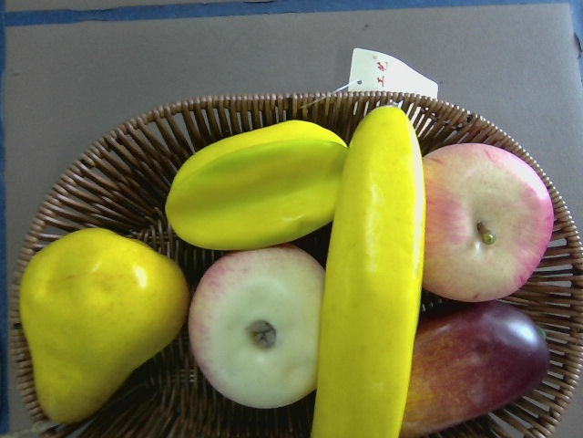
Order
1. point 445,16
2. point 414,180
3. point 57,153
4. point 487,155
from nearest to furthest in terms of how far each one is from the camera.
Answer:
point 414,180 → point 487,155 → point 57,153 → point 445,16

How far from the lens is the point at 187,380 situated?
9.89 inches

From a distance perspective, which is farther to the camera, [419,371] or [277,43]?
[277,43]

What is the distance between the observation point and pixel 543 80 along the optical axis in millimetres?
297

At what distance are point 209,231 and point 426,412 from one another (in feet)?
0.456

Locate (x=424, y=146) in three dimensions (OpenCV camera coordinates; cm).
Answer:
(8.1, -4.4, 25.9)

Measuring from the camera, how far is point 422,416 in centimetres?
20.7

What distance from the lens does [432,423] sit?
208 millimetres

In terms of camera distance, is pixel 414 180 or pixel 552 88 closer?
pixel 414 180

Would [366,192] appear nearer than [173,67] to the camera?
Yes

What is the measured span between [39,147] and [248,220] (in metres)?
0.158

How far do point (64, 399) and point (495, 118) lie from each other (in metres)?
0.307

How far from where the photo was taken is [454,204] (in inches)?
7.82

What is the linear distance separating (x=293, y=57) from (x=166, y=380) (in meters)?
0.220

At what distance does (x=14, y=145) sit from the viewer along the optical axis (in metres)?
0.265

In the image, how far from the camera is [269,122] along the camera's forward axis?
0.789ft

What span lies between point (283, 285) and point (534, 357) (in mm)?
137

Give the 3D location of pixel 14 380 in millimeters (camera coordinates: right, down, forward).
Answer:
(-167, 98, 252)

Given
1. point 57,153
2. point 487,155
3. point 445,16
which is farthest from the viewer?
point 445,16

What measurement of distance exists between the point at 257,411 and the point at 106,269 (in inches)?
5.05

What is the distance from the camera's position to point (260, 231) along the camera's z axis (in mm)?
204

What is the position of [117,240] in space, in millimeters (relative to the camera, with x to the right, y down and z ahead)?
(-81, 11, 195)

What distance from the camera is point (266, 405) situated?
0.193m
